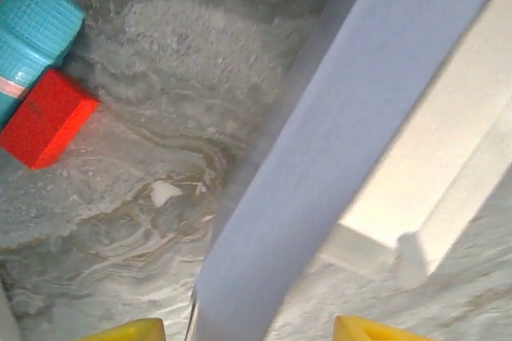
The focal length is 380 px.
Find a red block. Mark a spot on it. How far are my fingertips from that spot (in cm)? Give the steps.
Where the fingertips would meet: pixel (246, 338), depth ≈ 9.3 cm
Red block: pixel (58, 107), depth ≈ 23.8 cm
Forward = object depth − fingertip depth = 23.8 − 9.3 = 14.5 cm
Right of the fingertips ≈ -11.7 cm
Down from the fingertips ≈ -9.1 cm
Total distance = √(forward² + right² + down²) = √(14.5² + (-11.7)² + (-9.1)²) = 20.7 cm
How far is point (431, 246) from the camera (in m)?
0.295
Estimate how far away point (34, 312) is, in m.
0.290
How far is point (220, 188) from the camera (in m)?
0.281
